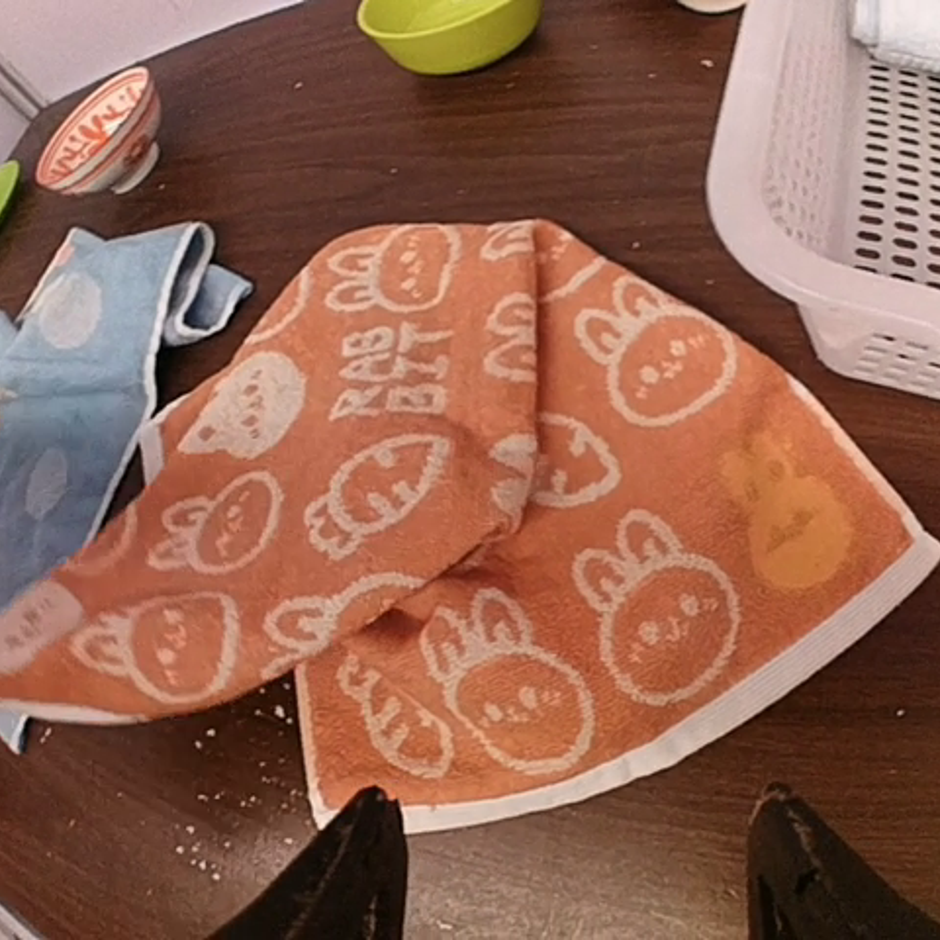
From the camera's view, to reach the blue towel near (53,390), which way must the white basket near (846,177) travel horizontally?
left
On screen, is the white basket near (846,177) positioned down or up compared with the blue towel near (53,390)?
up
